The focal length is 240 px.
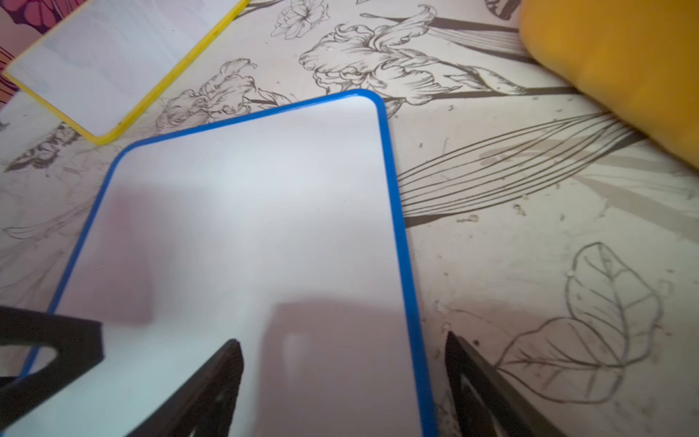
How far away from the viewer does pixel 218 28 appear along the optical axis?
0.247 m

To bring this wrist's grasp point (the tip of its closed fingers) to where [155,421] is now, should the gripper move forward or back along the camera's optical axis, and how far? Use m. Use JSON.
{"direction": "back", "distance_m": 0.035}

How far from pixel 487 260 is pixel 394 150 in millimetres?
74

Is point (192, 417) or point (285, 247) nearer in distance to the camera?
point (192, 417)

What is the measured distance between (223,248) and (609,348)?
17.8 centimetres

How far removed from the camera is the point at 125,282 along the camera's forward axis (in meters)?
0.148

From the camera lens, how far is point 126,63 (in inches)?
10.17

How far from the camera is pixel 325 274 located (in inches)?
4.87

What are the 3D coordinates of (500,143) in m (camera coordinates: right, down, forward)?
(0.085, -0.036, 0.132)

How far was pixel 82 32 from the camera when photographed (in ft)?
1.046

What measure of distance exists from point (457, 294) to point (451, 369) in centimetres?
2.8

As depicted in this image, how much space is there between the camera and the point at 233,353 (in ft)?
0.291

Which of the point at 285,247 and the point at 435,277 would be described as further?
the point at 285,247

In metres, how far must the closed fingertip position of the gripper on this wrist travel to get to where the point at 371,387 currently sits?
0.019

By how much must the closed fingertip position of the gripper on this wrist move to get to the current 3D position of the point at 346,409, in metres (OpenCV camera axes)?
(0.000, 0.023, 0.004)

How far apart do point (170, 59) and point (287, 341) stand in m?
0.277

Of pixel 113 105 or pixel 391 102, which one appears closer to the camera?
pixel 391 102

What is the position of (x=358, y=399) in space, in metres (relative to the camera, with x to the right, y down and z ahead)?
(0.006, 0.070, 0.099)

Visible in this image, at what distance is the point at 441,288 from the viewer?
11.0cm

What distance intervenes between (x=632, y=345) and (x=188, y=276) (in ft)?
0.657

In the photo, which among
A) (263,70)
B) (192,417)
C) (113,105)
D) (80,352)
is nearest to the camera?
(192,417)

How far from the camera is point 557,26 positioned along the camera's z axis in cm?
11.6

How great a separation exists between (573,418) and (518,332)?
2.7cm

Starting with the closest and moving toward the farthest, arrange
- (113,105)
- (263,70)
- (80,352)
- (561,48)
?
(80,352), (561,48), (263,70), (113,105)

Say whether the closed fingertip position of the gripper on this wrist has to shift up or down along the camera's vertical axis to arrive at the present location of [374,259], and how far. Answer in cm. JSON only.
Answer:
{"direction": "up", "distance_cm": 3.0}

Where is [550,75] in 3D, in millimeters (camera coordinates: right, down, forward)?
(121, -75, 142)

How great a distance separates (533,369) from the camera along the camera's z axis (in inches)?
3.60
